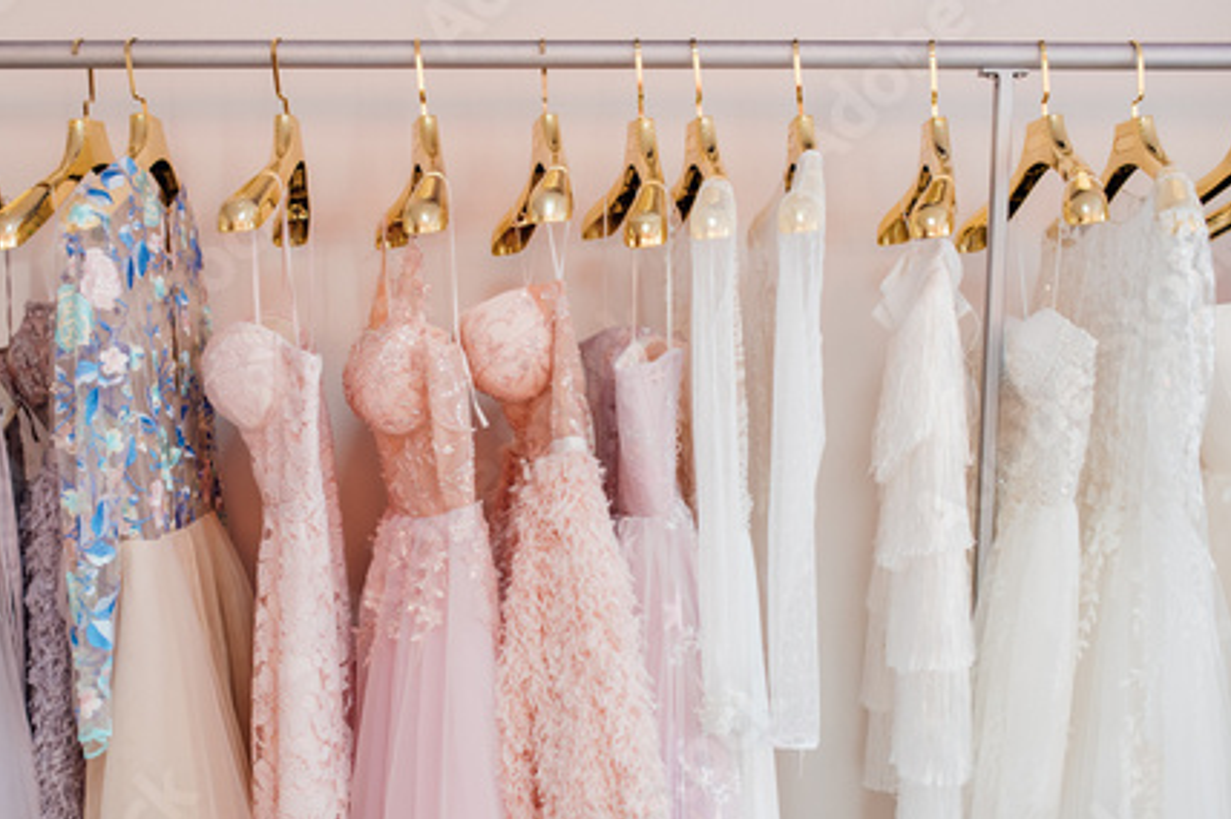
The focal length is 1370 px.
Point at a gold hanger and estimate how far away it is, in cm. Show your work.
Location: (539, 185)
Opposite edges: (519, 251), (545, 41)
Apparent size = sqrt((545 - 519)^2 + (251 - 41)^2) = 212 px
Real size ≈ 25.1 cm
Distance = focal length * real size / apparent size = 1370 * 25.1 / 212 = 162.2 cm
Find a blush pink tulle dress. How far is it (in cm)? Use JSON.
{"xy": [424, 671], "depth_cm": 163.4}
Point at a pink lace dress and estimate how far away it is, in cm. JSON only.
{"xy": [697, 760], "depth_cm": 164.1}
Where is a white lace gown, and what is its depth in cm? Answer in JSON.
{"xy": [921, 567], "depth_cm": 167.4}
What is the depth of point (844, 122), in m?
2.048
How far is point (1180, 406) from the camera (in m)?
1.653
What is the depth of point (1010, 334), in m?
1.773
